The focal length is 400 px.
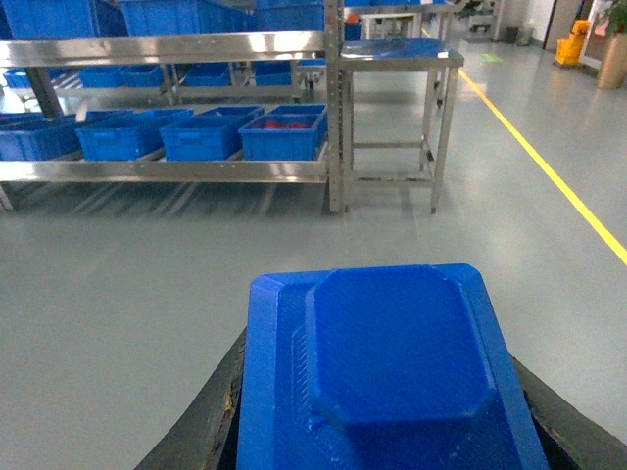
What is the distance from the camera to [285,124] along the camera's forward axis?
2.236 m

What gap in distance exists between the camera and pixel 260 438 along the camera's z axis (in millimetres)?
62

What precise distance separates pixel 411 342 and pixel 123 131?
2189 mm

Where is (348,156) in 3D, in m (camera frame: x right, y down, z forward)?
(0.133, -0.445, 1.981)

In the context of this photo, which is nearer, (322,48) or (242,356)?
(242,356)

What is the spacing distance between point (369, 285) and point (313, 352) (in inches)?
0.62

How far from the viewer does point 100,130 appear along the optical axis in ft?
6.338

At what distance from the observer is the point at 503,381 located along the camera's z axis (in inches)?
2.60

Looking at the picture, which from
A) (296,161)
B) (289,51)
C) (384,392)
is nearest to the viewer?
(384,392)

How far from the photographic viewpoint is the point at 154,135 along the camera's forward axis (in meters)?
2.101

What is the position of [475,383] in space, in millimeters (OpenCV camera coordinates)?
(25, 22, 63)

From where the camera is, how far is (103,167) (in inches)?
76.55

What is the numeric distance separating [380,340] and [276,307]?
0.064ft

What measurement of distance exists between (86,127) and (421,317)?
2.350 metres

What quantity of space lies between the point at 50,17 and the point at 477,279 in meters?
2.085

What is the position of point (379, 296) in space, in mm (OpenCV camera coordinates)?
(10, 9, 69)

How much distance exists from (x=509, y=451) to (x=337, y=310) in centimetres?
3.5

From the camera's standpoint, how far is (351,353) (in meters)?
0.063

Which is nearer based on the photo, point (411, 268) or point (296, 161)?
point (411, 268)

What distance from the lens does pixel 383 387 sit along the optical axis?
61 mm

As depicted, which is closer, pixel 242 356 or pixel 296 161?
pixel 242 356

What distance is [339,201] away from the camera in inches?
82.37

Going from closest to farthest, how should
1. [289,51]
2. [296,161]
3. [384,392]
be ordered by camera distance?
[384,392], [289,51], [296,161]
